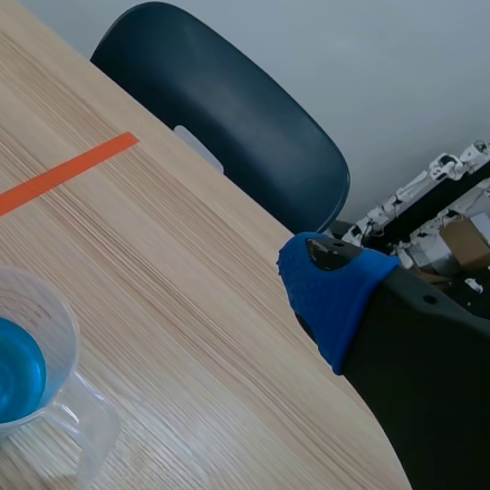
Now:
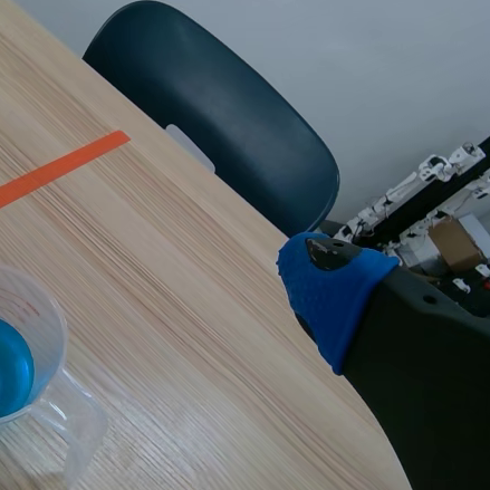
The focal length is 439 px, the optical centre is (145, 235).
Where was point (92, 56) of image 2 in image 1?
[99, 58]
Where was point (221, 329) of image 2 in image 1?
[232, 331]
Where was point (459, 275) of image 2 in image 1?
[471, 274]
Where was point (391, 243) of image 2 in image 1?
[401, 243]
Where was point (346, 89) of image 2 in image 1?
[354, 88]
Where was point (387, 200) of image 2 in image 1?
[397, 199]
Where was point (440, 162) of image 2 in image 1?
[451, 160]
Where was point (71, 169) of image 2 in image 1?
[81, 171]
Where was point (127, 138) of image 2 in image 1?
[136, 140]
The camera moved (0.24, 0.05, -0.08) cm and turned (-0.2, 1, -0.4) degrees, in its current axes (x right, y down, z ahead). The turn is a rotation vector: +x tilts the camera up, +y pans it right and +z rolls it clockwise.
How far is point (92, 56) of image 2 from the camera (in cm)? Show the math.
In image 1: (99, 58)
Lens distortion: small
Without the rotation = (99, 58) rotated by (0.2, -1, 0.4) degrees = (92, 56)
Disparity in x = 92 - 92 = 0 px, too small to triangulate
Depth ≈ 67.7 cm
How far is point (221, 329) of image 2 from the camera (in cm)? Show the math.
In image 1: (232, 331)
Lens distortion: small
Without the rotation = (232, 331) rotated by (0.2, -1, 0.4) degrees = (223, 330)
Disparity in x = 223 - 221 = 2 px, too small to triangulate
Depth ≈ 41.8 cm
